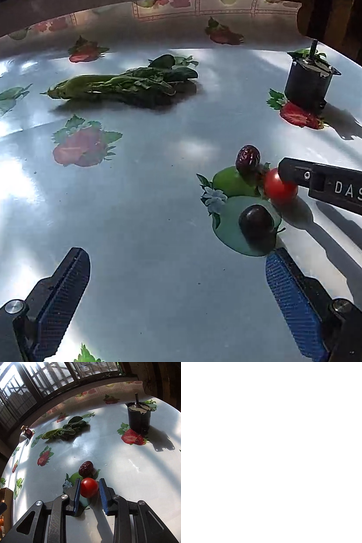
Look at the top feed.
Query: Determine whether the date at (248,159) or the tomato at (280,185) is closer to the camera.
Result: tomato
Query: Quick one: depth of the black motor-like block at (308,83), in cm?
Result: 29
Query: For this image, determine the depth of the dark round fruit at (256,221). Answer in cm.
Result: 19
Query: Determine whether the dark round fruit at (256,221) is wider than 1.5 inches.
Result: No
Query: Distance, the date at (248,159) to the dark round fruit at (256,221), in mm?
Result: 64
